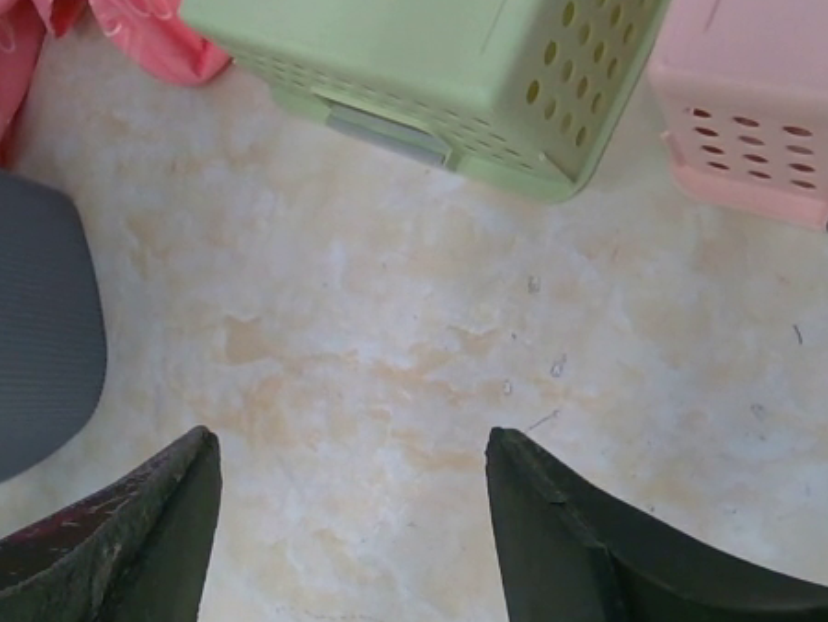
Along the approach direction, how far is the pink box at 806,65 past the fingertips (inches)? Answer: 4 in along the approach axis.
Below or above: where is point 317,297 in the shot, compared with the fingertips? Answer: In the shot, point 317,297 is above the fingertips.
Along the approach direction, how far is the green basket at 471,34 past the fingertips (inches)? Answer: 7 in along the approach axis.
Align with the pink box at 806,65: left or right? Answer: Right, judging by the image.
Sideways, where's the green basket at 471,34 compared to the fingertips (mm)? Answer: Probably 38 mm right.
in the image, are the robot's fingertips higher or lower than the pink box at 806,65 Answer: The robot's fingertips are lower in the image.
